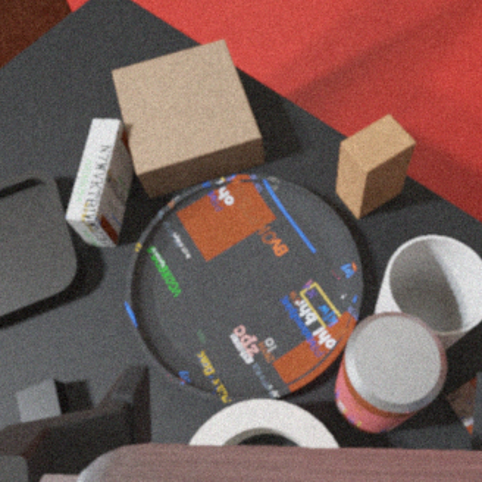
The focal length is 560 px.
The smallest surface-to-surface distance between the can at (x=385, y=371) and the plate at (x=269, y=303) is 9 mm.
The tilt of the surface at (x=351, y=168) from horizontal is 89°.
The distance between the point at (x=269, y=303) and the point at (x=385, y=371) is 166 mm.
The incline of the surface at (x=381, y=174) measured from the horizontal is 90°.
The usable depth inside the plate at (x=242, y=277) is 12 mm.
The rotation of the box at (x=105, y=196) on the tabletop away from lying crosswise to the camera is 84°.
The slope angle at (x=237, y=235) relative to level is 0°.
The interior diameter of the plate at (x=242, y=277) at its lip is 180 mm.
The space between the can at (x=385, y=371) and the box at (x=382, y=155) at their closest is 117 mm.
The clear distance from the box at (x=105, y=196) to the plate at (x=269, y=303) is 23 mm.
